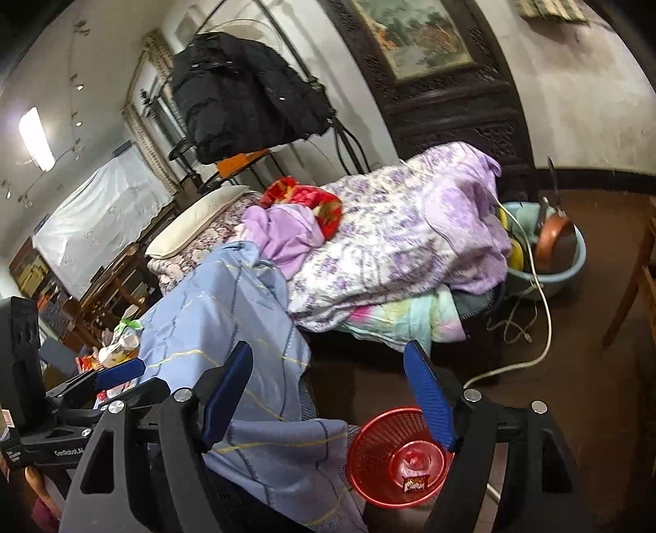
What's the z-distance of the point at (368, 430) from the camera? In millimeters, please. 433mm.
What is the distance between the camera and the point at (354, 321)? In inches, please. It's roughly 21in from the lens.
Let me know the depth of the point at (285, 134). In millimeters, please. About 965mm.
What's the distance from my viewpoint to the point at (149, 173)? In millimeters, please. It's roughly 2601mm from the lens.
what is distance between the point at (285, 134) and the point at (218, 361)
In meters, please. It's about 0.98m.
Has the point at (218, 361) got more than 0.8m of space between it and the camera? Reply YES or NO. NO
